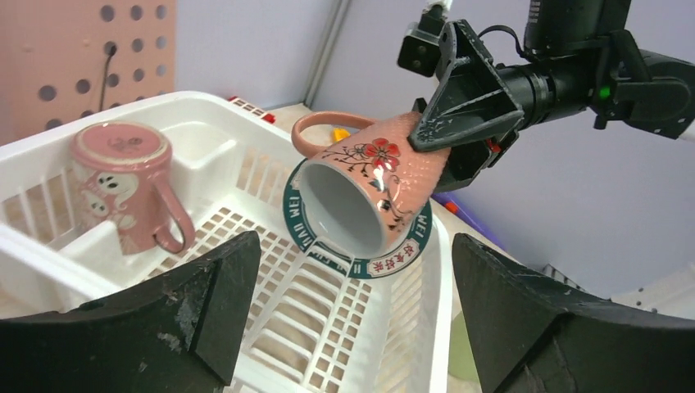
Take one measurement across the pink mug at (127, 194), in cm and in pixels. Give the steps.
Physical size ≈ 13.9 cm
Opposite edges: (107, 122), (144, 251)
Size in pixels = √((144 − 107)² + (251 − 122)²) = 134 px
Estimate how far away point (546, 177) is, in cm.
73.9
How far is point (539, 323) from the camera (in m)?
0.078
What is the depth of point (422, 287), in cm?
42.1
